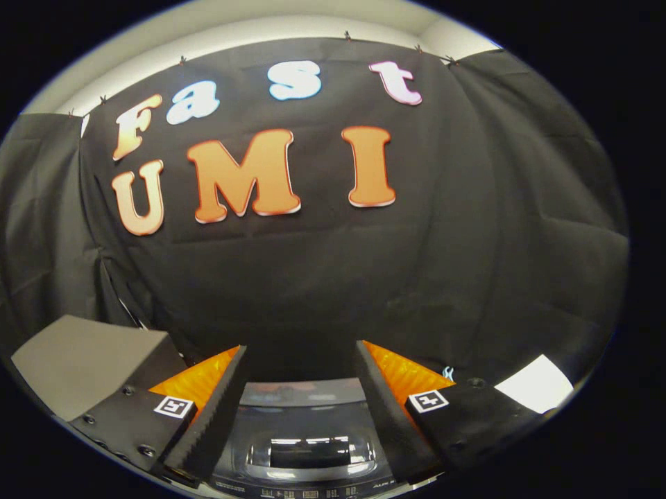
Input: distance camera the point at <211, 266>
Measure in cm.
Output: Approximately 78.0 centimeters.
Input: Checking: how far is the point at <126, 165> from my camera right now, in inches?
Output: Approximately 24.2 inches.
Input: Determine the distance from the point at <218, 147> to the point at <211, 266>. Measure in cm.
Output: Approximately 51.4 centimeters.
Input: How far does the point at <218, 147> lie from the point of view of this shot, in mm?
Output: Approximately 653 millimeters.
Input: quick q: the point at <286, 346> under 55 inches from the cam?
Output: Yes.
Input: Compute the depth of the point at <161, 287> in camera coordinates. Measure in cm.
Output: Approximately 82.6 centimeters.
